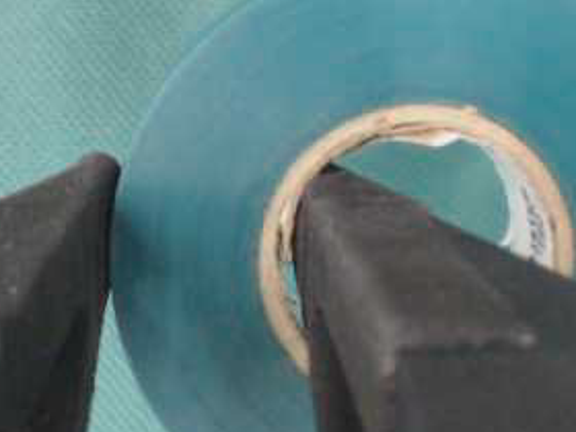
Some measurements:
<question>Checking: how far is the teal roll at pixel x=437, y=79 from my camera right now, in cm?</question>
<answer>Looks like 15.9 centimeters.</answer>
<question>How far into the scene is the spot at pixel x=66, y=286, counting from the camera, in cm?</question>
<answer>Looks like 12.1 centimeters.</answer>
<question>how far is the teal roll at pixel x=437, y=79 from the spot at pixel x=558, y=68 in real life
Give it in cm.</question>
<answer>Roughly 1.5 centimeters.</answer>
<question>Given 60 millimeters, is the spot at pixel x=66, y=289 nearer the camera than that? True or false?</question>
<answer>false</answer>
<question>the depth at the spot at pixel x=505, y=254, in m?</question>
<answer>It's about 0.116 meters away.</answer>
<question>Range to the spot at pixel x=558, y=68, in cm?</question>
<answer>16.0 centimeters from the camera.</answer>
